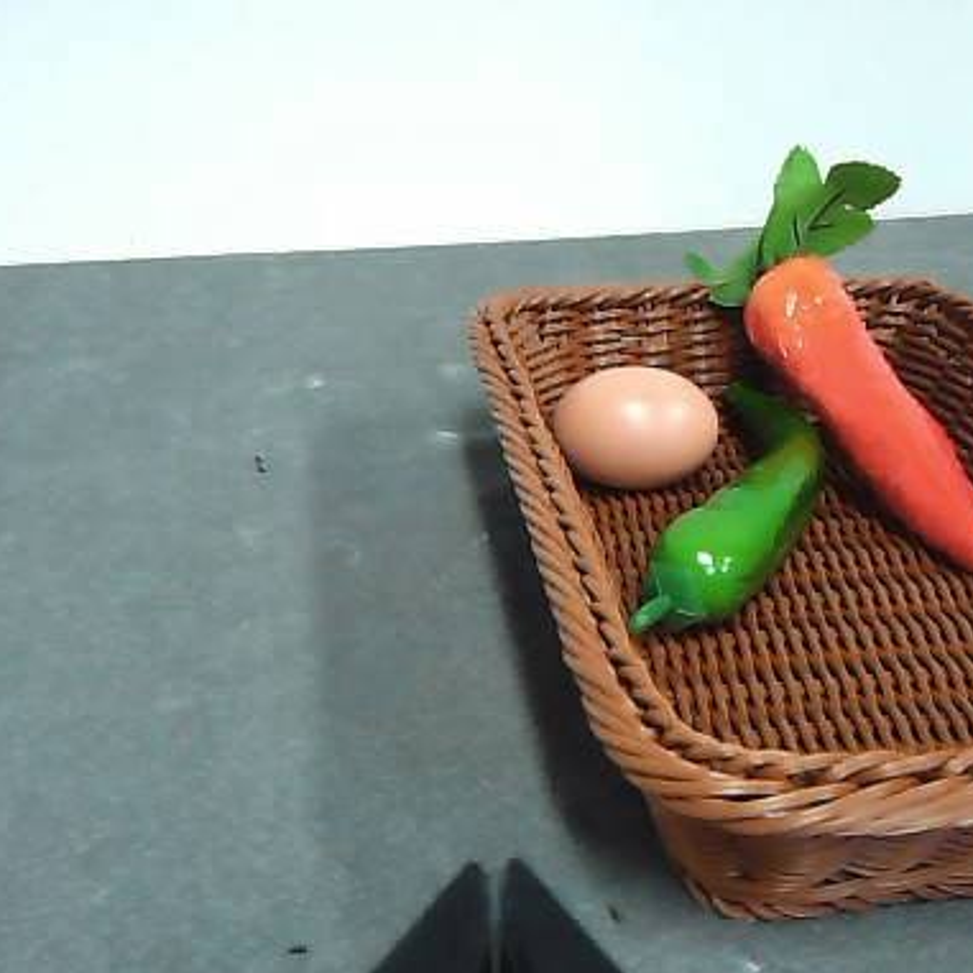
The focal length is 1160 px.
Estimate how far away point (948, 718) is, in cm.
32.0
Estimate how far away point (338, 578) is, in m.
0.40
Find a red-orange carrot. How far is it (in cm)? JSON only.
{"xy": [803, 325], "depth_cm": 41.9}
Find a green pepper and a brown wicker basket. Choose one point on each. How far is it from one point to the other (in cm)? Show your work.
Green pepper: pixel (713, 560), depth ≈ 33.5 cm
Brown wicker basket: pixel (905, 726), depth ≈ 31.8 cm
Gap in the image plane ≈ 6.7 cm
Depth gap = 33.5 - 31.8 = 1.7 cm
Total distance = √(gap in the image plane² + depth gap²) = √(6.7² + 1.7²) = 6.9 cm
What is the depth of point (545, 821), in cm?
30.3
